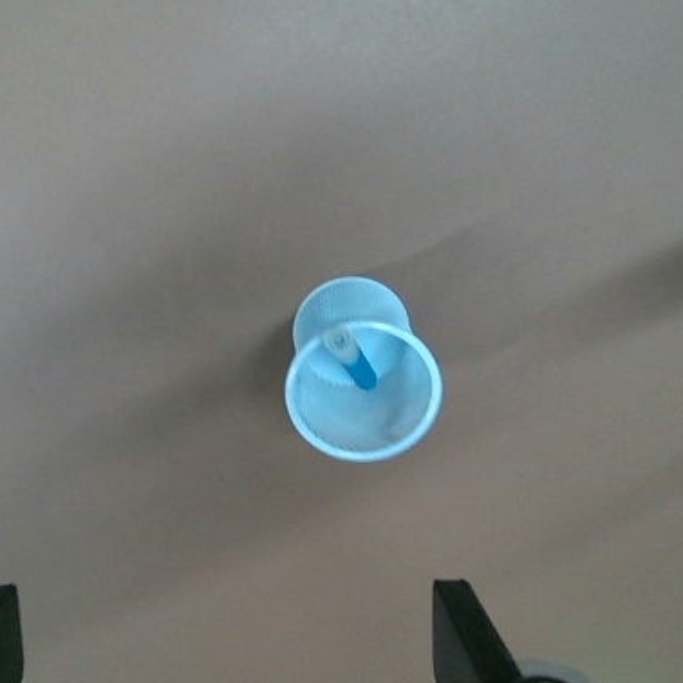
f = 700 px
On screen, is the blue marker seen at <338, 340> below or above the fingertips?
above
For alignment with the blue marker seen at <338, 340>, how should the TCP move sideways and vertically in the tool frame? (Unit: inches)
1.9 right, 1.3 up
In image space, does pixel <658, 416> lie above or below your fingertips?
above
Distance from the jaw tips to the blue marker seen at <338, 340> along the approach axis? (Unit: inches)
8.9
